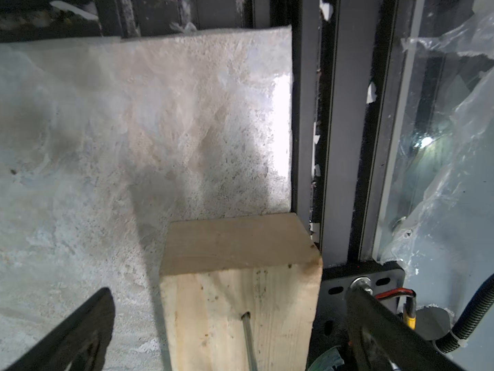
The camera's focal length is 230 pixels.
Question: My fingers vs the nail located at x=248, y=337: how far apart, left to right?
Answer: 1 centimetre right

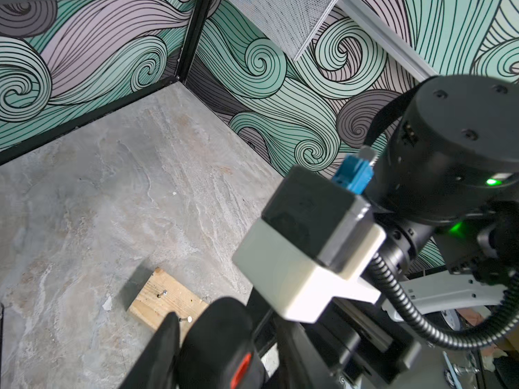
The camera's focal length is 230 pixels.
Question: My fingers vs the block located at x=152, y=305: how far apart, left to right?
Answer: 13 centimetres left

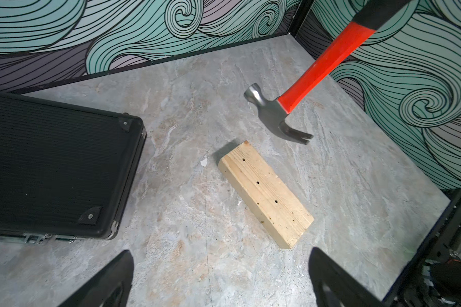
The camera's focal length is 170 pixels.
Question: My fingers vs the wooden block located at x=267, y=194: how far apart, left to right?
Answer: 9 centimetres right

